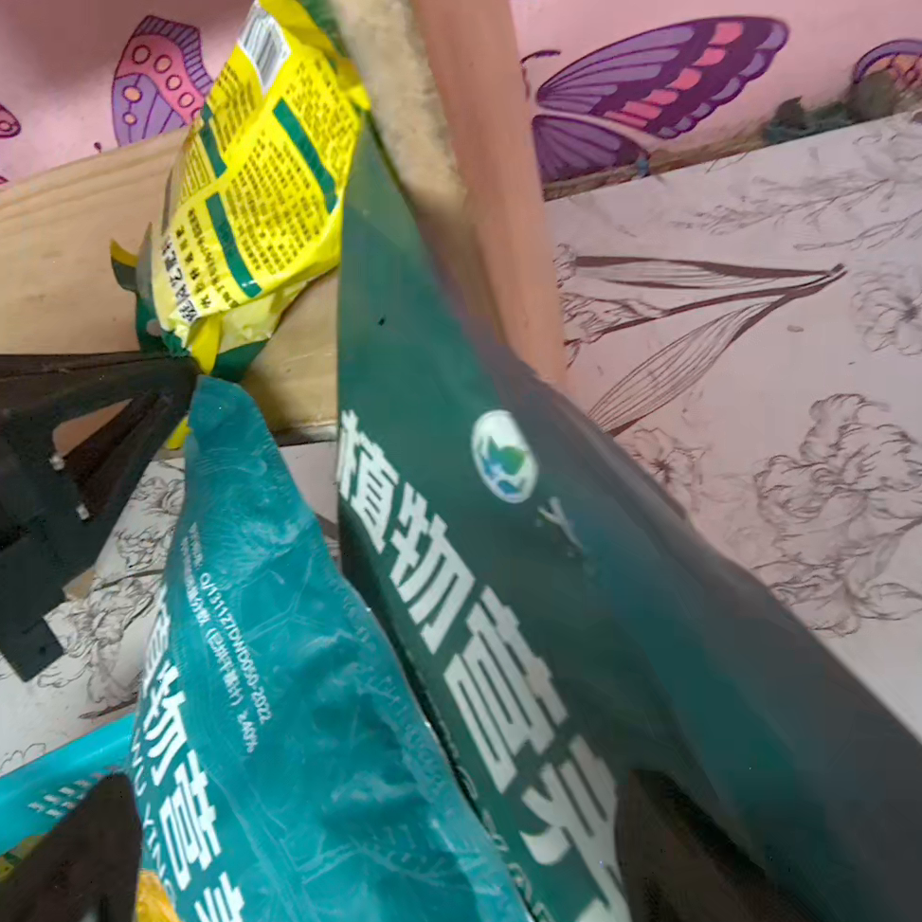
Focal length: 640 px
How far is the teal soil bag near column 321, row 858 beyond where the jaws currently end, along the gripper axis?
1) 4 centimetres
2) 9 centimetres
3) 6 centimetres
1) 4 centimetres

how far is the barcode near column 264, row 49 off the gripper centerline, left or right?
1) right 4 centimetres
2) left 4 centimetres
2) left 4 centimetres

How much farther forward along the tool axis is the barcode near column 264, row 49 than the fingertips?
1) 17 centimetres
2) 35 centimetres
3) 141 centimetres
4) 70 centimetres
1) 17 centimetres

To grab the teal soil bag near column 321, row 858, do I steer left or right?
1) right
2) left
2) left

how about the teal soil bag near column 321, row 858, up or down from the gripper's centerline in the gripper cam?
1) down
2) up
1) down

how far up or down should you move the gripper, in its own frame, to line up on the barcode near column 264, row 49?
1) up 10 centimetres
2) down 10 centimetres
1) up 10 centimetres

